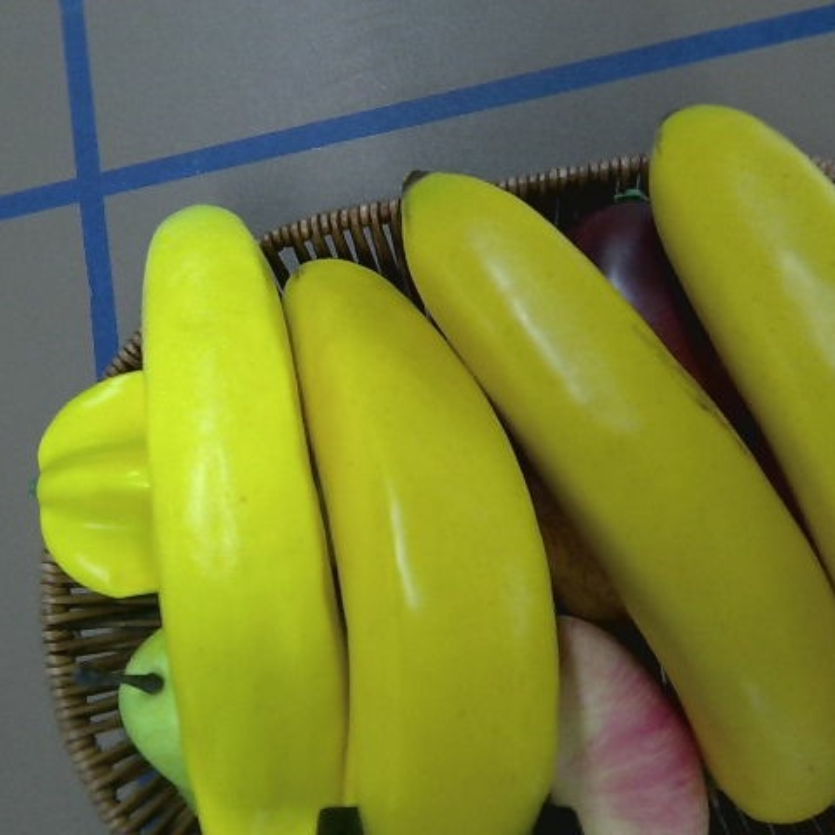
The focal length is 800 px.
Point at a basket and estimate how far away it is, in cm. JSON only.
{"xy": [91, 630], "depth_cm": 25.2}
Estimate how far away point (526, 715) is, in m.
0.140
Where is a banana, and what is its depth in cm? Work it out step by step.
Location: (439, 555)
Endpoints: (336, 559), (536, 531)
Span in pixels = √((536 - 336)² + (559 - 531)²) = 202 px
Actual span ≈ 3.8 cm
Depth = focal length × actual span / span in pixels = 800 × 3.8 / 202 = 15.0 cm
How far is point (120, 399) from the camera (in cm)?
22.4
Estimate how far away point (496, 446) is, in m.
0.162
